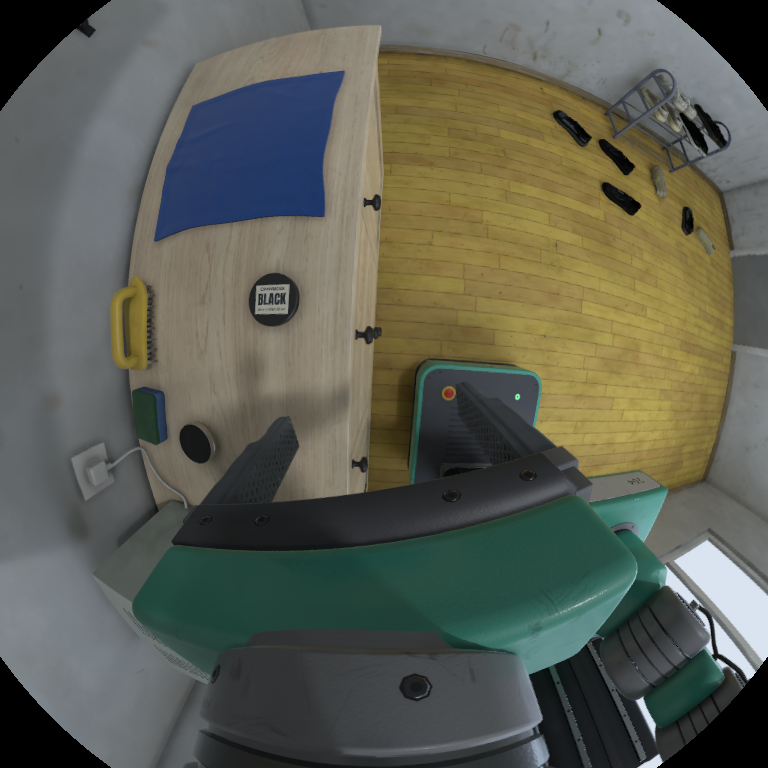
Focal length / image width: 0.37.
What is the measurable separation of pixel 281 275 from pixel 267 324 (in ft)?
0.228

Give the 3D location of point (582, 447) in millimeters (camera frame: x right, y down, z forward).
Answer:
(1067, 341, 1241)

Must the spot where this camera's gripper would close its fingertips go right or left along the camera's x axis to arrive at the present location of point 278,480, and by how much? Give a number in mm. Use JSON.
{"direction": "left", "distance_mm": 52}

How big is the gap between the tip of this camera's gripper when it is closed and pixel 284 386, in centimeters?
24.6

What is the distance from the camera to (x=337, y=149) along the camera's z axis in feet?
1.038

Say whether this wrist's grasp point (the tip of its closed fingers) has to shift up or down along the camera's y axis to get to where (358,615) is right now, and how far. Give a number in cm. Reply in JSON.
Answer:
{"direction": "down", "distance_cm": 1.7}

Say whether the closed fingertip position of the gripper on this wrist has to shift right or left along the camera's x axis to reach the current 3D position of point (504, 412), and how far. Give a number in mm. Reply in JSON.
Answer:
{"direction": "right", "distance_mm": 62}

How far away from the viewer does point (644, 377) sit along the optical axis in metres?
1.155

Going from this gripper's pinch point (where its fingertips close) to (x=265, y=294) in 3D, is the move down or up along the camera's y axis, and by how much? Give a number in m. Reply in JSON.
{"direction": "up", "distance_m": 0.144}

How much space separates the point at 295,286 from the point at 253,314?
0.072m

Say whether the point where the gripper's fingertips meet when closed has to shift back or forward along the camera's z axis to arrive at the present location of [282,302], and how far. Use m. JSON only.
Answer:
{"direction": "forward", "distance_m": 0.170}

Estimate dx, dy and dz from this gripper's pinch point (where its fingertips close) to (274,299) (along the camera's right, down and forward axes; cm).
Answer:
(-14.2, -13.6, 16.9)

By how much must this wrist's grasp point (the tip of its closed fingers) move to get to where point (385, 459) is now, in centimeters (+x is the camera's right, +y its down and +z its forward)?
(1.3, 32.4, 108.5)

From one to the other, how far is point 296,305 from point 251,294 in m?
0.071

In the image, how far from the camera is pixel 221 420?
40.2 centimetres

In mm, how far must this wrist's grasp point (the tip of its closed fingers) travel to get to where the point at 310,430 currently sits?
243

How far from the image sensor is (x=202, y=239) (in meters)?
0.346

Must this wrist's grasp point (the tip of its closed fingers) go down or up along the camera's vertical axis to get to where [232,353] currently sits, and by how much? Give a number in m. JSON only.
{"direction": "up", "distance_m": 0.067}

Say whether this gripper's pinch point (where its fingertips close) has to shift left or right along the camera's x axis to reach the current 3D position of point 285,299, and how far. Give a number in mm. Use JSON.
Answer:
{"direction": "left", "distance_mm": 125}

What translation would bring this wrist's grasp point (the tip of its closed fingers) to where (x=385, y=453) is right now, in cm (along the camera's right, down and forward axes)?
(1.3, 29.4, 107.9)
